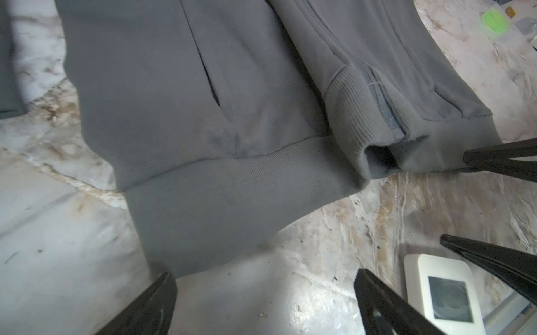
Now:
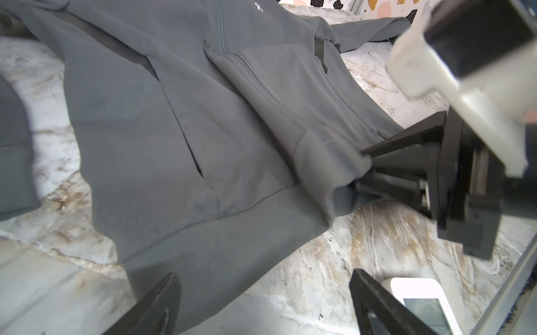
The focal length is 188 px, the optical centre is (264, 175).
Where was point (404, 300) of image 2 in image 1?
[429, 278]
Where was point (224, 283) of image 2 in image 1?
[236, 230]
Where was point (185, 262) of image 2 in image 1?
[194, 201]
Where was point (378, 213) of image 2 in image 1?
[414, 182]
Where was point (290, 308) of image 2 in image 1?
[303, 266]
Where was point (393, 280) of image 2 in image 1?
[420, 256]
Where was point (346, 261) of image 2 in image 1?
[370, 228]
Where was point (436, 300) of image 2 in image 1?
[463, 283]
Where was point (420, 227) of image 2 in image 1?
[456, 205]
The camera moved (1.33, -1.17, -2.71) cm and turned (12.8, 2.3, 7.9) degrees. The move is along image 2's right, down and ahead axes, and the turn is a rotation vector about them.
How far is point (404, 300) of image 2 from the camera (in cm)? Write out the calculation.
Match in image 1: (429, 278)
Lens distortion: small, but non-square pixels can throw off triangulation
Estimated depth ~ 15.7 cm
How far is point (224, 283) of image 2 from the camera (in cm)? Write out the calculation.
Match in image 1: (236, 230)
Lens distortion: small, but non-square pixels can throw off triangulation
Estimated depth ~ 13.7 cm
